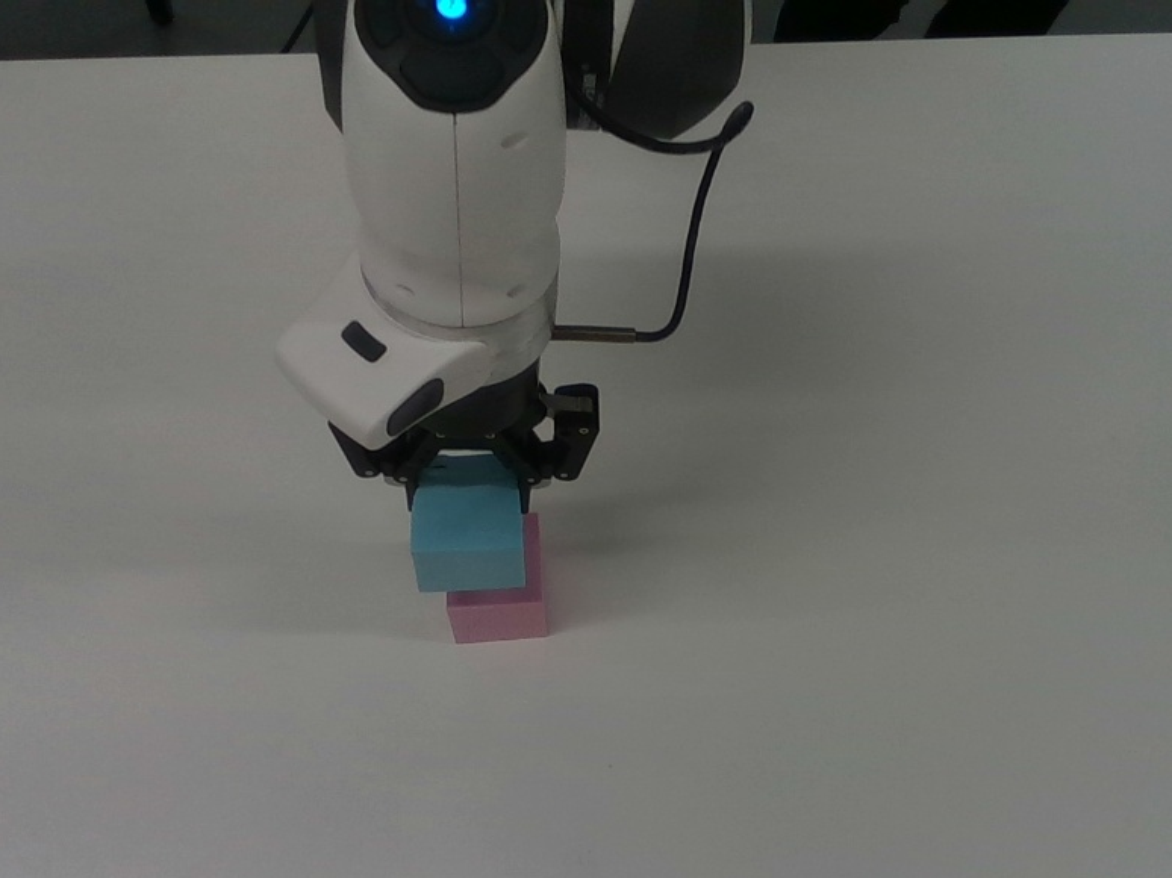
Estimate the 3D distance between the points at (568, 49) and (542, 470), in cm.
25.8
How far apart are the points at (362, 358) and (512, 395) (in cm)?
8.9
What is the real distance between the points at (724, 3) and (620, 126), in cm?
7.1
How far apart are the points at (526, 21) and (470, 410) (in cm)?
20.5
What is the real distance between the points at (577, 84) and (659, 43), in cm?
3.8
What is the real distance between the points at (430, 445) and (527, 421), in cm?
5.2
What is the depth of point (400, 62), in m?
0.468
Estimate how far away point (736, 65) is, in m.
0.580
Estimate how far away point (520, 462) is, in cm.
72.4
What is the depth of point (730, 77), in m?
0.584
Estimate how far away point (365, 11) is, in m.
0.473
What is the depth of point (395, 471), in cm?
73.7
